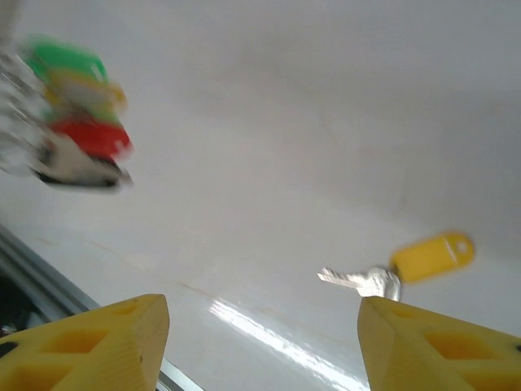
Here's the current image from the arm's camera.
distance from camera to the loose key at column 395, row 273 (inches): 8.0
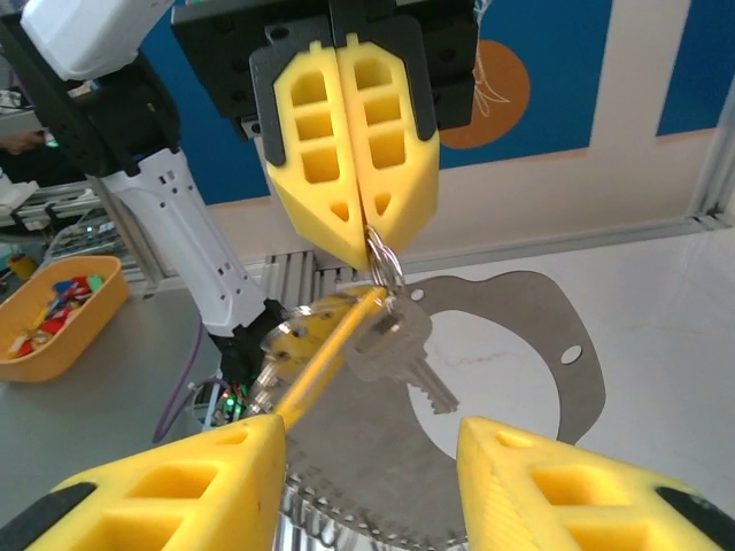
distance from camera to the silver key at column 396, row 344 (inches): 5.0
